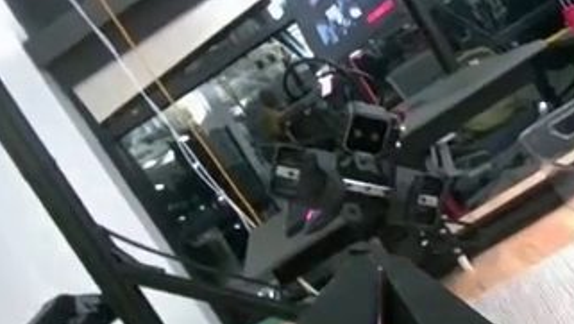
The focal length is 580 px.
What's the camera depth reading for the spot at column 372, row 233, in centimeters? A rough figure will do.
76

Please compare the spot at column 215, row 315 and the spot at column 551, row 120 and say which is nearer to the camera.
spot at column 551, row 120

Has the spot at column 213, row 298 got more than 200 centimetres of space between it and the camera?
no

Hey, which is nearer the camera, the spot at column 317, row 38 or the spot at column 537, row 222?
spot at column 537, row 222

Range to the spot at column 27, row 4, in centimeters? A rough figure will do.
376

